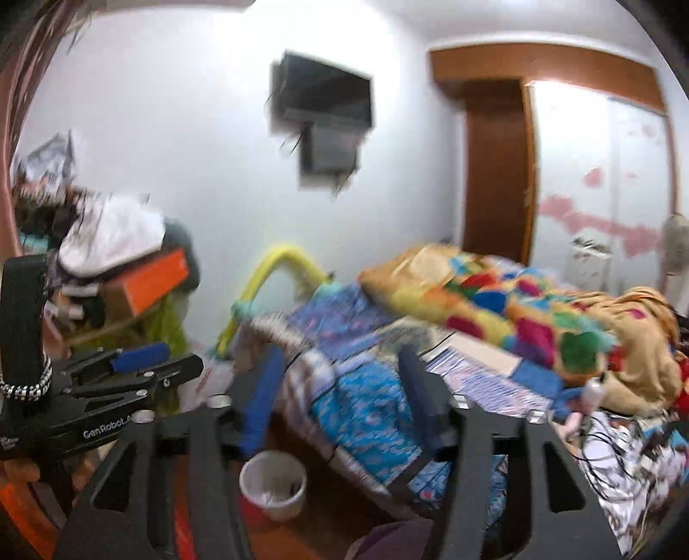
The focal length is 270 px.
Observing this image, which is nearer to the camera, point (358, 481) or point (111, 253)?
point (358, 481)

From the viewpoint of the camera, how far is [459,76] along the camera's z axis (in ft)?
5.92

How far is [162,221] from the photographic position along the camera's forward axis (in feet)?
2.44

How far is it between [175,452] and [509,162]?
10.606 ft

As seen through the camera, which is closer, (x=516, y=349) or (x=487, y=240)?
(x=516, y=349)

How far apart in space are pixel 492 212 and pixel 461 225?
0.45 metres

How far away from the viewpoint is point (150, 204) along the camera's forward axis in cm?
93.0

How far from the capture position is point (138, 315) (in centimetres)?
63.6

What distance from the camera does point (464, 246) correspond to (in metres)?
2.96

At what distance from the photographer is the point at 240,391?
0.10 metres

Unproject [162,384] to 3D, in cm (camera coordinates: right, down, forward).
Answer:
(-11.5, 6.6, 14.0)

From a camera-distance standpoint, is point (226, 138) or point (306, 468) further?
point (226, 138)

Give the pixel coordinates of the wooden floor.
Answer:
[327,521]

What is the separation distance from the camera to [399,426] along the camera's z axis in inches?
18.82

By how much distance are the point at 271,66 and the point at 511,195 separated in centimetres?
261.7

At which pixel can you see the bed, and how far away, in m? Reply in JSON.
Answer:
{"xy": [370, 414], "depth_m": 0.514}

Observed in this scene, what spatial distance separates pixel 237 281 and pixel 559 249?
2.46 m

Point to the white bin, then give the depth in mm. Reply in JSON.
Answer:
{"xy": [274, 485], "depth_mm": 675}

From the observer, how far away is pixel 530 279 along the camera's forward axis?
1008 millimetres

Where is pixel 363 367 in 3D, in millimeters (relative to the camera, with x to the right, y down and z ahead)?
(64, 196, 618)
